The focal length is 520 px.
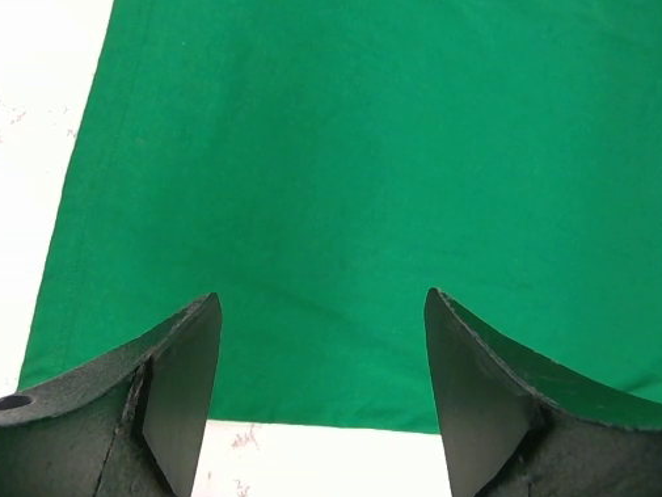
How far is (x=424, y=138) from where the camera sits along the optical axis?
1.156 ft

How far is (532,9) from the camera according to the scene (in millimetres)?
383

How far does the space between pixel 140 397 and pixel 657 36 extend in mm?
504

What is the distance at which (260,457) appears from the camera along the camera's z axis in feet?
1.041

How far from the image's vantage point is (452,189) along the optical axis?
1.185 feet

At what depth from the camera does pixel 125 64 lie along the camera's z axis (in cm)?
28.5

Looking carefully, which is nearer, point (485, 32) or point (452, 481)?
point (452, 481)

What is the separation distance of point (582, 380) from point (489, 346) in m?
0.019

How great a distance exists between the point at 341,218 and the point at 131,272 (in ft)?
0.431

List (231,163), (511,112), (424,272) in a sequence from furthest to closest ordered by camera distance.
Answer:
(511,112) > (424,272) > (231,163)

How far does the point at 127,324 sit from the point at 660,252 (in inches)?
16.60

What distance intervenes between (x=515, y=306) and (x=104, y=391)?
0.349 metres

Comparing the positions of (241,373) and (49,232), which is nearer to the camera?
(49,232)

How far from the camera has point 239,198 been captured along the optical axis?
0.309m

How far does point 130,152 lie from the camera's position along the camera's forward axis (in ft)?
0.941

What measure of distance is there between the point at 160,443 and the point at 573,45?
422 mm

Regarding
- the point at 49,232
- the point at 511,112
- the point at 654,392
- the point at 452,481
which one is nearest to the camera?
the point at 452,481

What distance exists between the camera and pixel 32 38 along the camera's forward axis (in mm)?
268

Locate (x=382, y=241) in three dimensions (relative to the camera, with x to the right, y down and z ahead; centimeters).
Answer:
(3.4, -0.4, 34.3)

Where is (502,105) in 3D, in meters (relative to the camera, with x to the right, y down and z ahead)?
(0.126, -0.105, 0.375)

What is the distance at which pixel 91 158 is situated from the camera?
0.280 meters

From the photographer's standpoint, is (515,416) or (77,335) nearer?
(515,416)

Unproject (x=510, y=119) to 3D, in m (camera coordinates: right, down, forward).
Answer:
(0.132, -0.095, 0.377)
